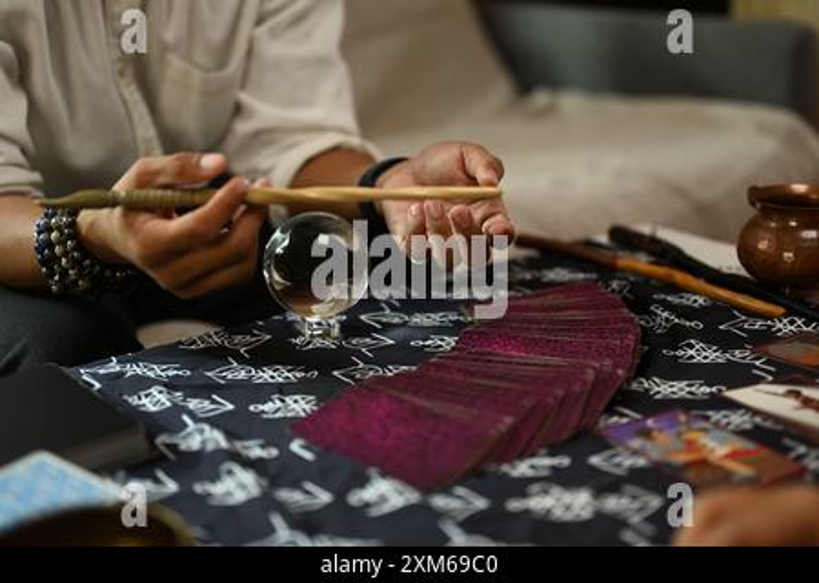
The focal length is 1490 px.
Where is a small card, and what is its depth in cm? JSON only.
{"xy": [703, 450], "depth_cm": 83.6}
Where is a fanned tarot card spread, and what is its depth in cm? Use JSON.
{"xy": [490, 388], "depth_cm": 90.1}
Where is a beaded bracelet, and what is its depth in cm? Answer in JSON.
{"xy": [73, 259], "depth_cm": 100.1}
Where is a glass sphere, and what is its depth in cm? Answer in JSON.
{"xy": [315, 268], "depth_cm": 101.3}
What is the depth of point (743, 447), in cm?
84.0
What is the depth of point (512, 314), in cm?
103.6
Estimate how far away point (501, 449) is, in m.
0.840
